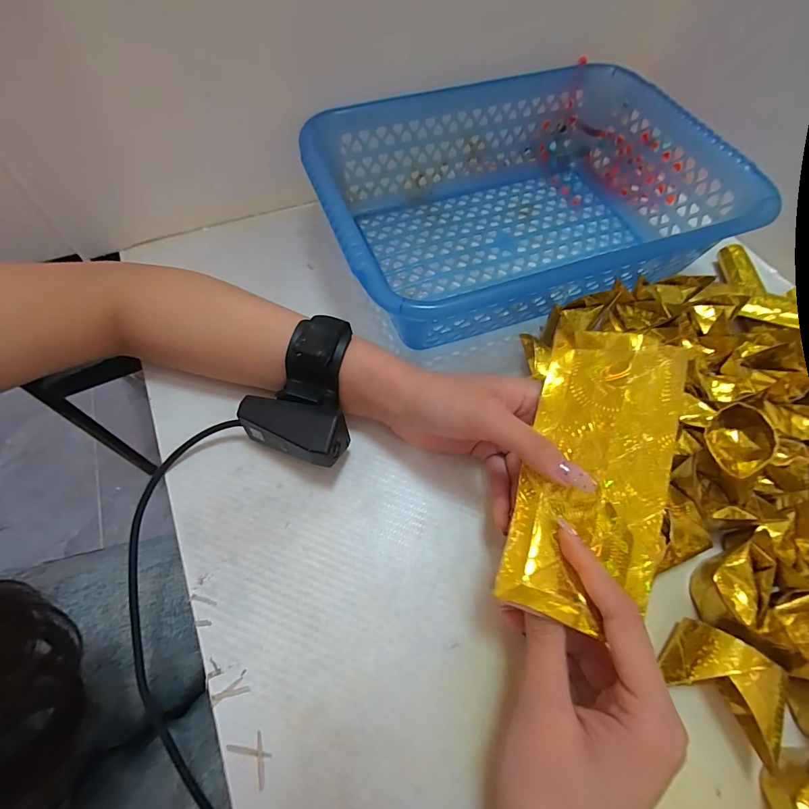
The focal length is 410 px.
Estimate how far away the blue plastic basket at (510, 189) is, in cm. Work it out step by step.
Edges: (352, 274), (750, 161)
True span ≈ 36.0 cm
Apparent span = √((750 - 352)² + (274 - 161)²) = 414 px
Distance from the camera = focal length · true span / apparent span = 410 · 36.0 / 414 = 35.7 cm
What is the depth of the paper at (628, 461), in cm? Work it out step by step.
Edges: (634, 333), (565, 626)
True span ≈ 15.4 cm
Apparent span = √((634 - 565)² + (626 - 333)²) = 301 px
Distance from the camera = focal length · true span / apparent span = 410 · 15.4 / 301 = 21.0 cm
